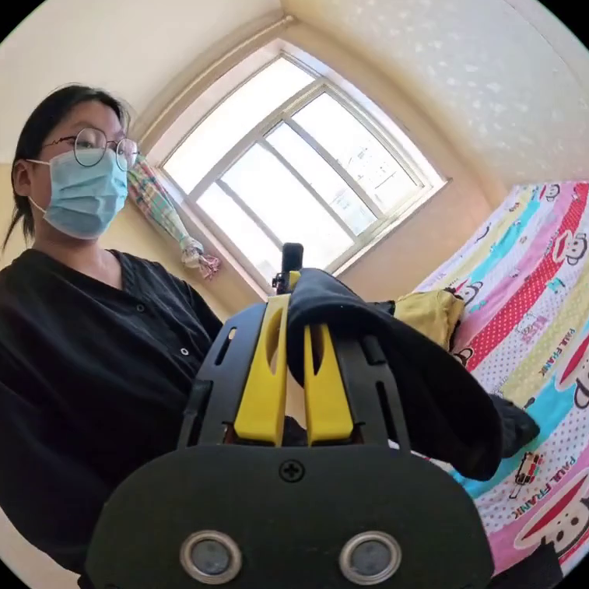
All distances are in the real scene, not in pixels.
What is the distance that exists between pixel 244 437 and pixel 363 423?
1.48 inches

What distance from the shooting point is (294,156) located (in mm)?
1582

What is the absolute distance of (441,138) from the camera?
1216 millimetres

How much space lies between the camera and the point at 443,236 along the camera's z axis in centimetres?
139.1

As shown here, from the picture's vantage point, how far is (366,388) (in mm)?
69

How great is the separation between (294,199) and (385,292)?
1013 millimetres

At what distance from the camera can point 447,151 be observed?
4.050ft

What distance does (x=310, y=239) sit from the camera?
5.649 feet

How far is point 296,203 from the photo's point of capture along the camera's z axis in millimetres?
1670

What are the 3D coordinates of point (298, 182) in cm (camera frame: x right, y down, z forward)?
(3.5, -90.0, 162.7)

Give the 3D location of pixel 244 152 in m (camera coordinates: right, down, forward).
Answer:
(-0.414, -1.202, 1.600)

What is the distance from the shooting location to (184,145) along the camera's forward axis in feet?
5.316

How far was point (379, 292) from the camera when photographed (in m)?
1.559

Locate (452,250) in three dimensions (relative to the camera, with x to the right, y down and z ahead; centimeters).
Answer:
(120.8, -34.6, 140.0)

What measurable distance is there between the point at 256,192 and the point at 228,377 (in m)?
1.855

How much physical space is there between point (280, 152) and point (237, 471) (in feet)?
6.457

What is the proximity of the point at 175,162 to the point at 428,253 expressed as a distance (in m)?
2.337

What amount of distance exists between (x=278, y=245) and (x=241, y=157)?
2.765ft
